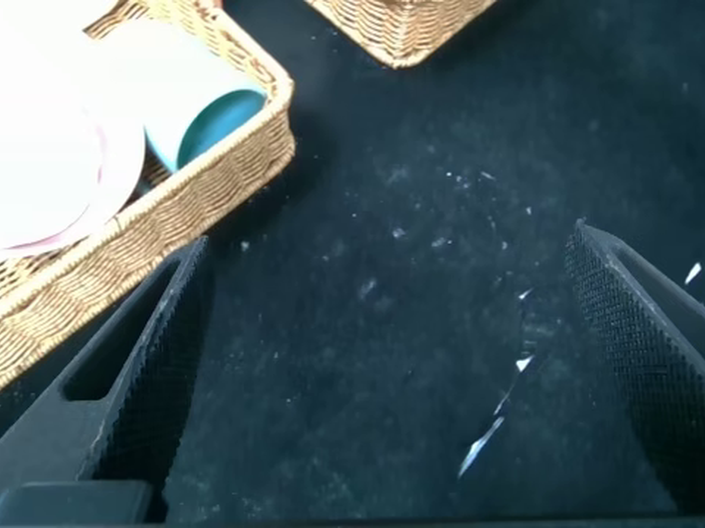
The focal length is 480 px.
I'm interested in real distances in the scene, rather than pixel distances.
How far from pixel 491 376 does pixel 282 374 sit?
134 mm

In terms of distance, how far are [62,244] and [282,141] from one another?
15.2cm

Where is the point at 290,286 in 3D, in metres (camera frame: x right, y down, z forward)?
(-0.042, 0.015, 0.320)

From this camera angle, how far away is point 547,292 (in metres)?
0.330

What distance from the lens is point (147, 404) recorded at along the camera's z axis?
8.2cm

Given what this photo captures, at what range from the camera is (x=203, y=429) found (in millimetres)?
284

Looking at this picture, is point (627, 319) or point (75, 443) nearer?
point (75, 443)

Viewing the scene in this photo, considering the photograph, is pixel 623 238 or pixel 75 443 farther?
pixel 623 238

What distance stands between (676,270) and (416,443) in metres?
0.230

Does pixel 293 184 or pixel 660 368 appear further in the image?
pixel 293 184

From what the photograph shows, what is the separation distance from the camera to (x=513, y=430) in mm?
295

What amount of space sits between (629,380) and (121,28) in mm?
336

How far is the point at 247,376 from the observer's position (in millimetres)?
297

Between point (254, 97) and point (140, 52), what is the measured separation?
0.245 ft

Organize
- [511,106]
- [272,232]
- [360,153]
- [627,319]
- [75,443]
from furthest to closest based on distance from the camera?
[511,106] → [360,153] → [272,232] → [627,319] → [75,443]

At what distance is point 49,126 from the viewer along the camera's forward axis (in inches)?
10.71

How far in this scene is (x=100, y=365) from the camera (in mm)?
81

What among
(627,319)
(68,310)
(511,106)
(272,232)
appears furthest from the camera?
(511,106)

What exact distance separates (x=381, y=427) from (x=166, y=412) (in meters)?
0.220

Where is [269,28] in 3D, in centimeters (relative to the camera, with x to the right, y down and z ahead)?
(-7.1, -20.2, 40.3)

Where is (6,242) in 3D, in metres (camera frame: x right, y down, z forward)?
(-0.183, -0.011, 0.248)

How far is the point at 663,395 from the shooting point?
84 mm

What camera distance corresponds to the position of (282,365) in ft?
0.985
